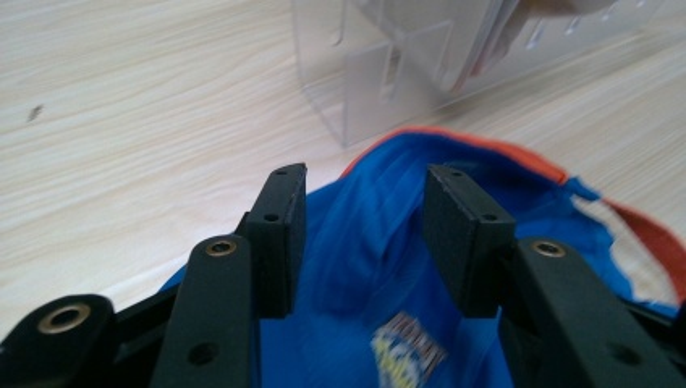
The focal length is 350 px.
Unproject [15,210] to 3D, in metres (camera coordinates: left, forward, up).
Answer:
(0.183, 0.195, -0.009)

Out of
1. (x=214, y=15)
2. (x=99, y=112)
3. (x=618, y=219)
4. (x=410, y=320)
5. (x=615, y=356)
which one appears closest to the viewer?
(x=615, y=356)

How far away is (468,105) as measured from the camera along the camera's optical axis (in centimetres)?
24.7

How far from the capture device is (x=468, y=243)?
0.08 m

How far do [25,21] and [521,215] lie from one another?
0.41 m

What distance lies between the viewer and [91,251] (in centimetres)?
18.2

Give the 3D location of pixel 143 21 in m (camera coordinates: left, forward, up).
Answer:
(0.170, 0.296, 0.147)

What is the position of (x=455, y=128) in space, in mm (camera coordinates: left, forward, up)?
(-75, 234, 44)

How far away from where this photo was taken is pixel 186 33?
0.29 m

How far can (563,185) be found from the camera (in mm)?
161

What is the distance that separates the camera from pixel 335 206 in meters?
0.15

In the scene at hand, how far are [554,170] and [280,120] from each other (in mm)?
163

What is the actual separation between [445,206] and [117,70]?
276 millimetres

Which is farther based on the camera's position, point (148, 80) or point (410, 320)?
point (148, 80)

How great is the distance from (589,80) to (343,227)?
24.2cm

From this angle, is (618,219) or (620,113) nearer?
(618,219)

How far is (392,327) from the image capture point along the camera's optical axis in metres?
0.16

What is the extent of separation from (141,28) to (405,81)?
0.774ft

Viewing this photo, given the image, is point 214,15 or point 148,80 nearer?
point 148,80

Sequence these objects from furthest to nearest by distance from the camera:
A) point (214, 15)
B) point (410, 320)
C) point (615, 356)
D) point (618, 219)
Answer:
1. point (214, 15)
2. point (618, 219)
3. point (410, 320)
4. point (615, 356)

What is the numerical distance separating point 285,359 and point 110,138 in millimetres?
182

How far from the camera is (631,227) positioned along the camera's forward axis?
0.19 m

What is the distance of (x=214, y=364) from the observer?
0.05m
